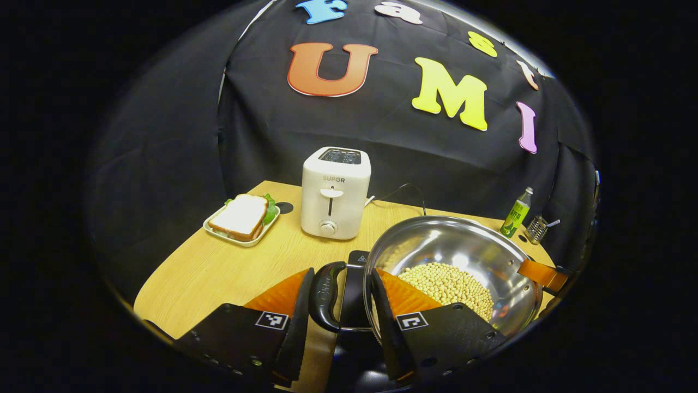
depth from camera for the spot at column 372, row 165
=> 58.5 centimeters.
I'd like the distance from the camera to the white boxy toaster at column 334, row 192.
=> 27.2 centimeters.
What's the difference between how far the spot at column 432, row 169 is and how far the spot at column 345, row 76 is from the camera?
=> 13.7 centimeters.
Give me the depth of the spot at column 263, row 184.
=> 52.8 centimeters.
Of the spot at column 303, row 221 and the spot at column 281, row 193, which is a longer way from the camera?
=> The spot at column 281, row 193.
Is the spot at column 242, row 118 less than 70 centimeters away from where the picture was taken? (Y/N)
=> Y.
